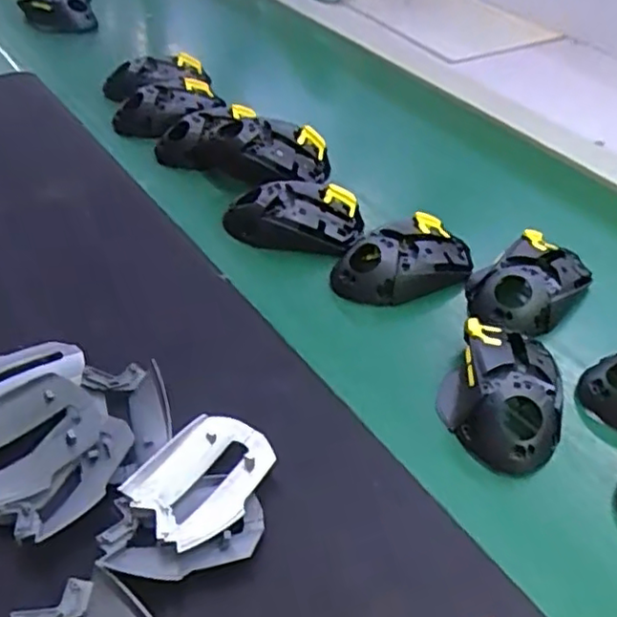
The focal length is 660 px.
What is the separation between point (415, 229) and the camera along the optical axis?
54.3 cm

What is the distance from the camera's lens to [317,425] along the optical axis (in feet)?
1.299

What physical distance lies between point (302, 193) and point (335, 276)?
9.1cm

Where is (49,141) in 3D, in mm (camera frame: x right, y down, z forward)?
(-251, -161, 639)

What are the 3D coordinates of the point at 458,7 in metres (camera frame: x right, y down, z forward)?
(0.262, -0.525, 1.142)

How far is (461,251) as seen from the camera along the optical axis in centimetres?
54.7

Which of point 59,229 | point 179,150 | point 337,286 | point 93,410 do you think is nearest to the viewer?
point 93,410

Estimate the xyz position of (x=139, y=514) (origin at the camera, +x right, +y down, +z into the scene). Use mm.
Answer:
(-88, 107, 344)

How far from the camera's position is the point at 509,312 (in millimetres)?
482

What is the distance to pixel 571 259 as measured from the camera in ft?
1.724

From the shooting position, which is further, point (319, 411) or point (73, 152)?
point (73, 152)

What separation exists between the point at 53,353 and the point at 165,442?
0.360ft

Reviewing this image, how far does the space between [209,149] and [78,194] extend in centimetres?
13.0

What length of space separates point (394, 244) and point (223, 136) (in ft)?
0.687

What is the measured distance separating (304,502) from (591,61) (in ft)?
3.134

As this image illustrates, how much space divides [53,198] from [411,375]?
1.153 feet

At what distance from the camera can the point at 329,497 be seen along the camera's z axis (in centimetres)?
36.6

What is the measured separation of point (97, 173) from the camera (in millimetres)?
583

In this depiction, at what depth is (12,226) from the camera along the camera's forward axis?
0.573m

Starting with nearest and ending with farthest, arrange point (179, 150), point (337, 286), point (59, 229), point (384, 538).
point (384, 538) < point (337, 286) < point (59, 229) < point (179, 150)

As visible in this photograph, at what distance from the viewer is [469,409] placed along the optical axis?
1.348ft

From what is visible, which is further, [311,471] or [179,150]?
[179,150]

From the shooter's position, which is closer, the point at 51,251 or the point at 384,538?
the point at 384,538
